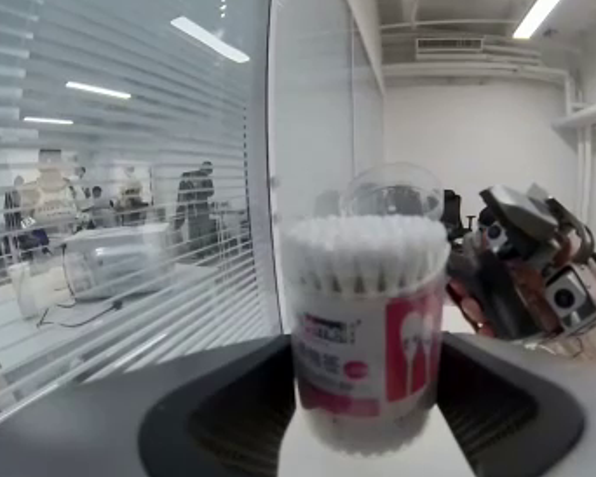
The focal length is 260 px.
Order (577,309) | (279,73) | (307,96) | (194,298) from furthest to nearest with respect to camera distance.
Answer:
(307,96) > (279,73) > (194,298) > (577,309)

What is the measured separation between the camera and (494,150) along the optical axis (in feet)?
9.277

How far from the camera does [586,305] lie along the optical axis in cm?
12.6

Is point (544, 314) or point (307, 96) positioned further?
point (307, 96)

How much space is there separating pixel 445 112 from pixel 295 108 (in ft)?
10.790

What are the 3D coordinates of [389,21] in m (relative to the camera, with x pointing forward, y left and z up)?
(2.613, -1.077, 2.852)

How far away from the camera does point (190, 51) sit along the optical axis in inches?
16.21

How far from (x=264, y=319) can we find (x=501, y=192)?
0.655 meters

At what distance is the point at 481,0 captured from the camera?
175.9cm

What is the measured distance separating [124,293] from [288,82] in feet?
2.338

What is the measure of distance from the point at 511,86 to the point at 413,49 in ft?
4.994

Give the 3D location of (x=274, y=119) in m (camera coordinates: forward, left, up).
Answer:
(0.666, 0.071, 0.317)

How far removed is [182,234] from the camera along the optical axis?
460mm

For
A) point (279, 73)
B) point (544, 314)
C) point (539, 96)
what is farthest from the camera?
point (539, 96)

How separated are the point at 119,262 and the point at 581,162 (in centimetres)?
428.9

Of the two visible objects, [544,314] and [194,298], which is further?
[194,298]

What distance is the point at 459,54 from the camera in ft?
7.759

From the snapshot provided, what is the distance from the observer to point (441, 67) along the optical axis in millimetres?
2575

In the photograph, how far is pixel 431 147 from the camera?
3.194 m

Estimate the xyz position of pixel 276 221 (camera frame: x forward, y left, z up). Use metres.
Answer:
(0.717, 0.060, 0.044)

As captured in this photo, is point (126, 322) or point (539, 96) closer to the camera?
point (126, 322)

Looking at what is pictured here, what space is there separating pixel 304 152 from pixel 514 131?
11.812ft

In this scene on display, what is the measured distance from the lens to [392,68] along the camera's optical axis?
112.84 inches
